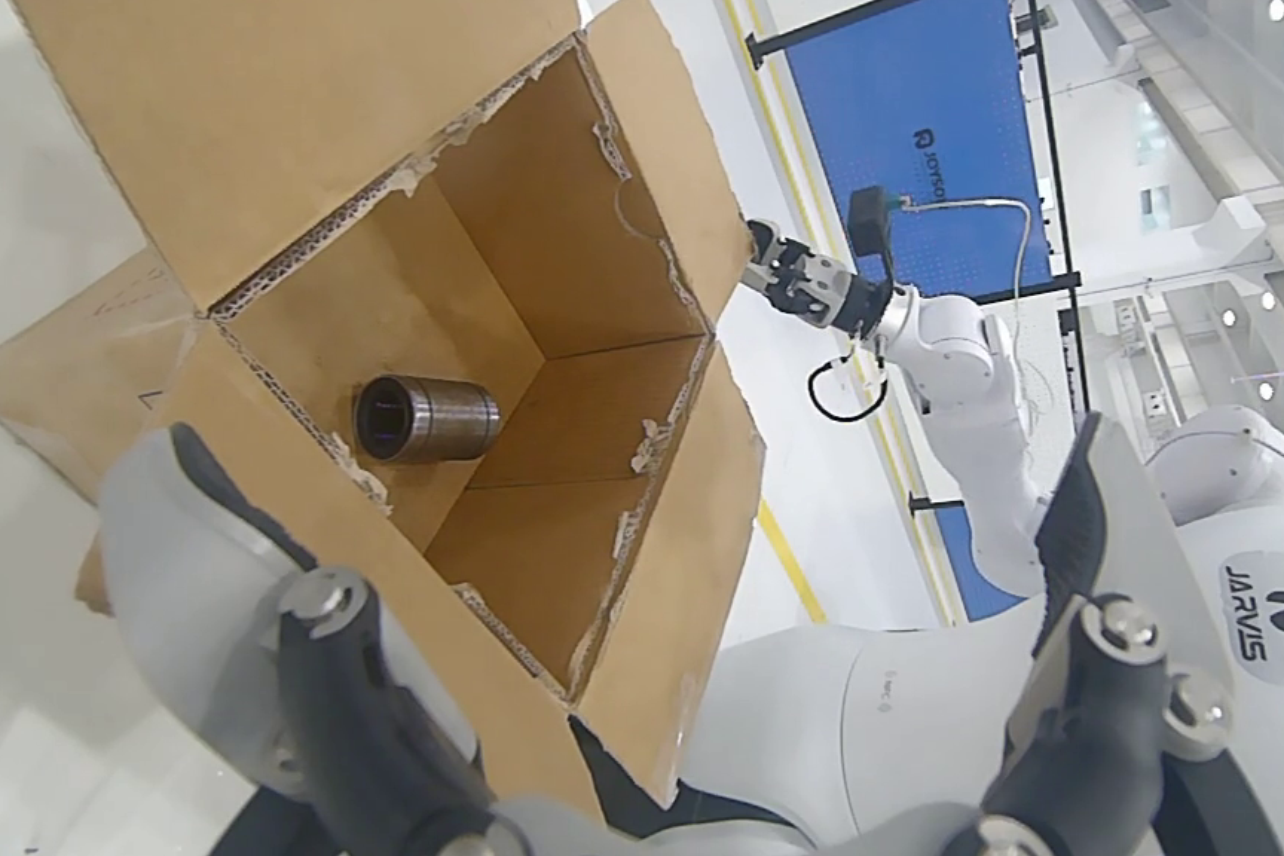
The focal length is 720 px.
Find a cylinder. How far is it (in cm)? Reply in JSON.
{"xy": [401, 418], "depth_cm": 41.5}
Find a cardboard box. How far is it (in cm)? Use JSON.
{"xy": [302, 15], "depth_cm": 21.6}
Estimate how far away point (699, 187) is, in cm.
54.9
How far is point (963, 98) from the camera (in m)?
2.853
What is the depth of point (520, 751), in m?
0.306
